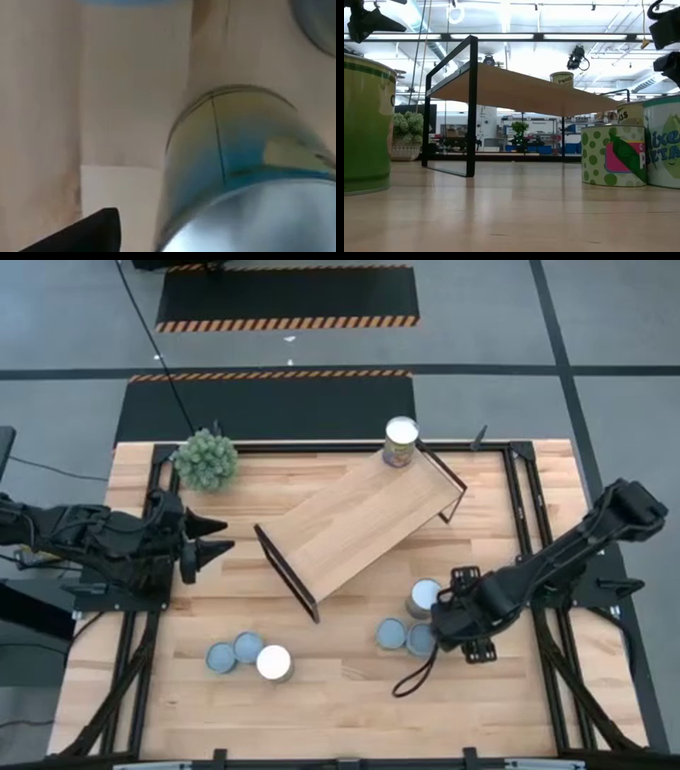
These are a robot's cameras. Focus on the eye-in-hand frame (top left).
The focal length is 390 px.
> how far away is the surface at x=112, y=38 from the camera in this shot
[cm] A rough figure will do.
Roughly 16 centimeters.
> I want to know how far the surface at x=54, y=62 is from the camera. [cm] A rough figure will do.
Roughly 17 centimeters.
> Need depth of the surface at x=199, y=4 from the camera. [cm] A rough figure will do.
Roughly 16 centimeters.
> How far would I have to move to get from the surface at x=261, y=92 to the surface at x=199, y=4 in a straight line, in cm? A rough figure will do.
Roughly 4 centimeters.
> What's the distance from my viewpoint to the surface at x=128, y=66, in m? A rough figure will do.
Roughly 0.17 meters.
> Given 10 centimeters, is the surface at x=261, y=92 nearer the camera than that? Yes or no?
No.
